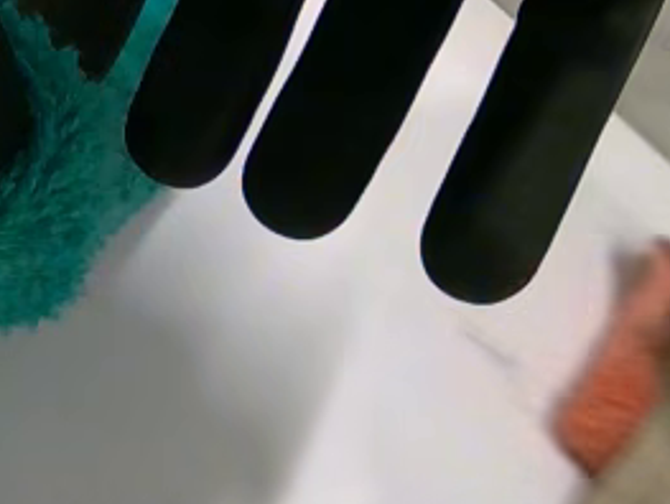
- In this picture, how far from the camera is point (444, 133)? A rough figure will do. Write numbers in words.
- Fifteen inches
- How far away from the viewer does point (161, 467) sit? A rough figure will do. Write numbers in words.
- Seven inches
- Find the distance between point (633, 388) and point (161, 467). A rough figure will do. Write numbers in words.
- Six inches
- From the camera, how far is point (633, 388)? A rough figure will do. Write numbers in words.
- Eleven inches
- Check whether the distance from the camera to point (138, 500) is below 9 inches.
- Yep
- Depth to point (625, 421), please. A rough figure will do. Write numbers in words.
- Eleven inches
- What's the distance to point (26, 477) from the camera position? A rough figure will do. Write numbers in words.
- Six inches
